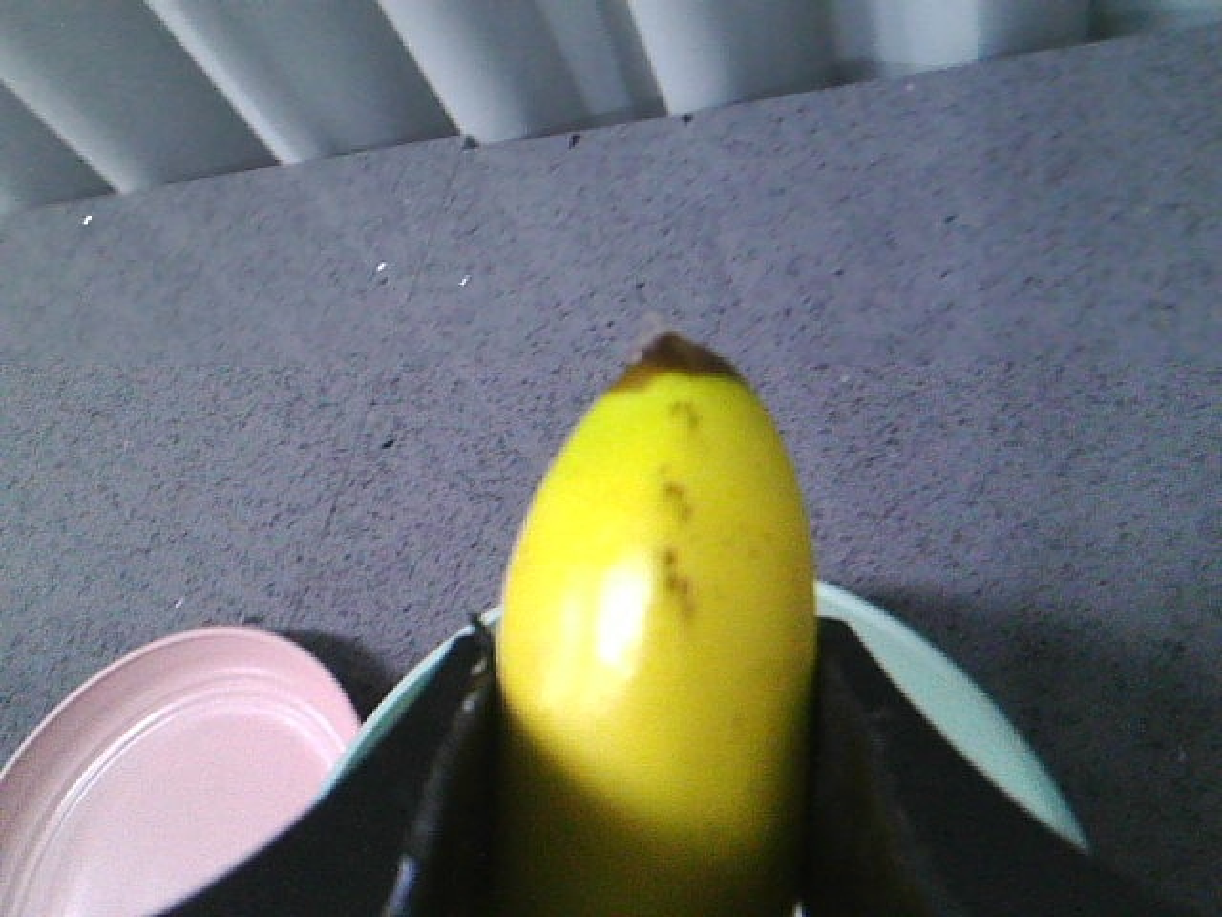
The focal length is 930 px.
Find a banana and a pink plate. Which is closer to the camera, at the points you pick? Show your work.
Banana: at (655, 644), depth ≈ 8.9 cm
Pink plate: at (176, 763), depth ≈ 38.5 cm
Compare the depths: 8.9 < 38.5
Answer: banana
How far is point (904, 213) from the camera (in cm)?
40.8
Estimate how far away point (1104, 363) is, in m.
0.339
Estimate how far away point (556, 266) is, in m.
0.470
